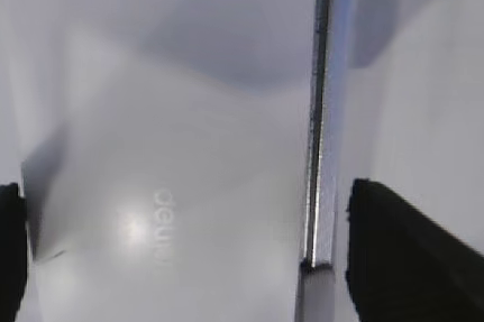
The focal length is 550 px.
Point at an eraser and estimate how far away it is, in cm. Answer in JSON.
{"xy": [155, 43], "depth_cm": 10.9}
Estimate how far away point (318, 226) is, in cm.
15.6
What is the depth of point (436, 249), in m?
0.089
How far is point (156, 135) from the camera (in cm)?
11.3
